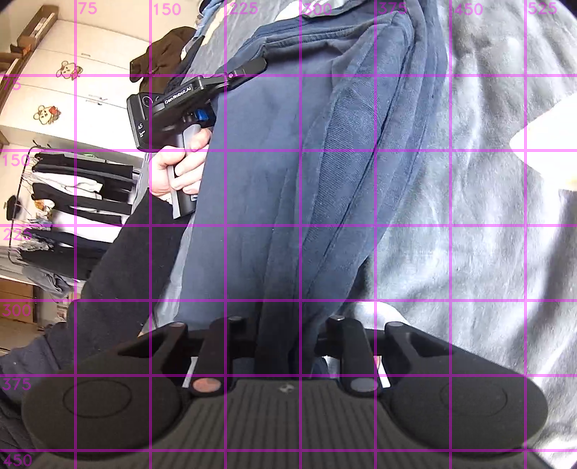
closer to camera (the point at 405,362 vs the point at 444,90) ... point at 405,362
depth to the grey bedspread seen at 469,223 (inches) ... 4
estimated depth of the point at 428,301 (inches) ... 5
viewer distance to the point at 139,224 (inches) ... 13
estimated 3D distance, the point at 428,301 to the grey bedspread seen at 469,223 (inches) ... 2
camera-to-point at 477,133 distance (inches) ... 4
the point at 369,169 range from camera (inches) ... 4
